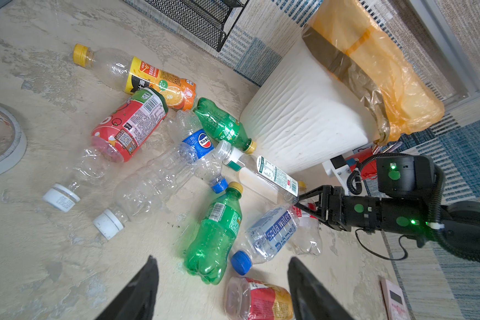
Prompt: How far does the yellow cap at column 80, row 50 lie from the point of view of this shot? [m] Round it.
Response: 0.30

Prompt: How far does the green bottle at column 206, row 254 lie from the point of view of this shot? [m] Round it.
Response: 0.26

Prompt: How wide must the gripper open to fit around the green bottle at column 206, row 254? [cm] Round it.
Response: 6

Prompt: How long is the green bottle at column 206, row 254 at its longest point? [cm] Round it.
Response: 16

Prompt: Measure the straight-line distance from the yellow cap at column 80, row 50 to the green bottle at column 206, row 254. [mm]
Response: 356

